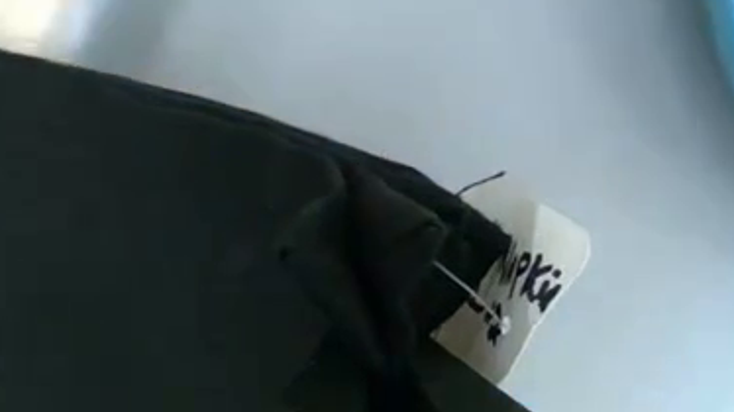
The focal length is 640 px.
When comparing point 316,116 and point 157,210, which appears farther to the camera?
point 316,116

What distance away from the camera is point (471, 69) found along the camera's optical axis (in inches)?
7.63

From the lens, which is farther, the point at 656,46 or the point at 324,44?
the point at 656,46

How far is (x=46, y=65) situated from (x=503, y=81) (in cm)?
12.8

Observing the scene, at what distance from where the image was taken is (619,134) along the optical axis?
0.210 metres

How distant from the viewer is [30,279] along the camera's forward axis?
6.24 inches

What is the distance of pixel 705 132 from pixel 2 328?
0.222m

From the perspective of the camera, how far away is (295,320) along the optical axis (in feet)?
0.534

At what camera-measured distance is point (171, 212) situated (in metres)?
0.162

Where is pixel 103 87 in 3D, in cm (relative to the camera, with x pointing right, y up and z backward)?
(-6.7, 3.0, -15.9)

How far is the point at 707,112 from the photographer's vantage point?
21.7 centimetres

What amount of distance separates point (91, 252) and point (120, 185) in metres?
0.019

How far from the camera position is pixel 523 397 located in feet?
0.715

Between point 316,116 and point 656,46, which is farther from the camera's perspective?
point 656,46

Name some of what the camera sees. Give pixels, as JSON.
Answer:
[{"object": "white tag", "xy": [489, 309]}]

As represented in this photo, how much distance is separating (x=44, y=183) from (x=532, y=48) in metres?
0.144

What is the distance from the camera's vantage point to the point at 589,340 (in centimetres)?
22.1

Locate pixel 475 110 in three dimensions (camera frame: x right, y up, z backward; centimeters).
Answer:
(3.2, 2.8, -19.6)
